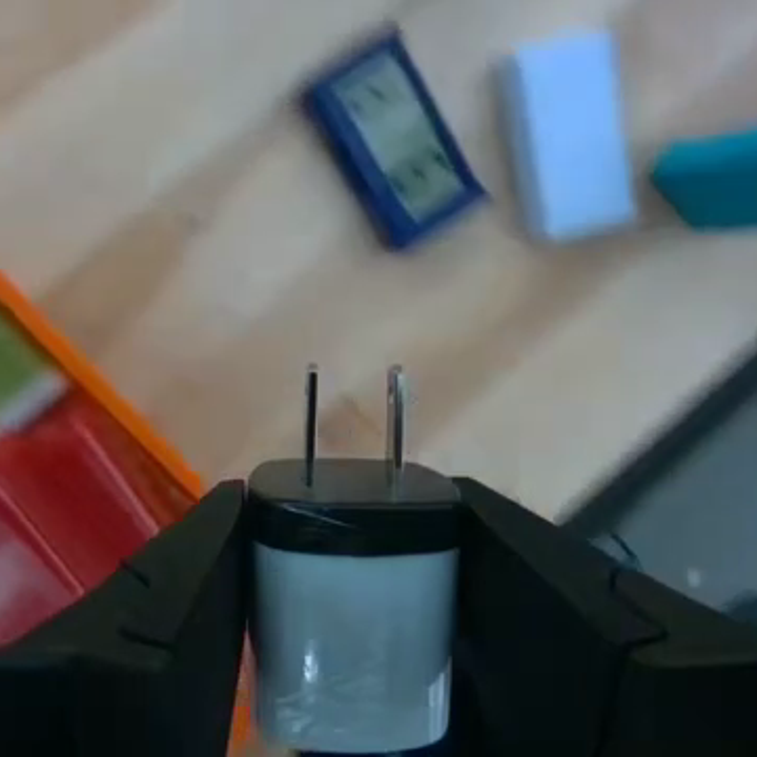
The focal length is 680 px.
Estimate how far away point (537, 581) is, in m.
0.07
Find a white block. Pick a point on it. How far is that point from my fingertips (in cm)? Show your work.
Where the fingertips would meet: at (353, 504), depth ≈ 11.0 cm
White block: at (558, 76), depth ≈ 21.2 cm
Forward = object depth - fingertip depth = 21.2 - 11.0 = 10.2 cm
Right of the fingertips ≈ 7.4 cm
Down from the fingertips ≈ -11.6 cm
Distance = √(forward² + right² + down²) = √(10.2² + 7.4² + (-11.6)²) = 17.1 cm
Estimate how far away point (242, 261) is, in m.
0.21
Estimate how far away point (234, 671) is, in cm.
8.5
